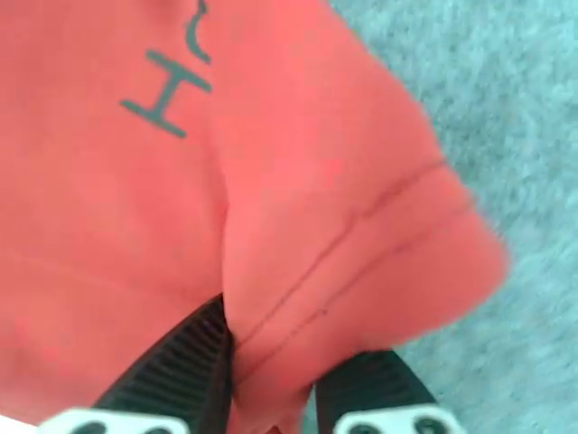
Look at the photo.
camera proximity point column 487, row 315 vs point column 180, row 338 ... point column 180, row 338
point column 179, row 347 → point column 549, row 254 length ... 14 centimeters
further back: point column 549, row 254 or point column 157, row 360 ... point column 549, row 254
